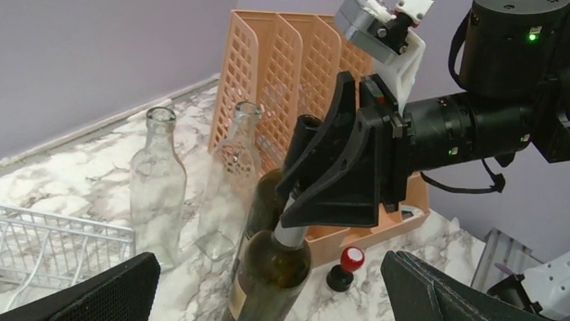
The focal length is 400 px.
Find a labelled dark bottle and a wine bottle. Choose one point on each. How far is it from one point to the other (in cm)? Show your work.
Labelled dark bottle: pixel (266, 207), depth ≈ 46.7 cm
Wine bottle: pixel (272, 274), depth ≈ 40.2 cm
Difference across the image ≈ 6.8 cm
Depth difference = 46.7 - 40.2 = 6.5 cm
Distance = √(difference across the image² + depth difference²) = √(6.8² + 6.5²) = 9.4 cm
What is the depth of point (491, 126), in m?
0.30
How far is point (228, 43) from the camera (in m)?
0.64
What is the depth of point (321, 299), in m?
0.63
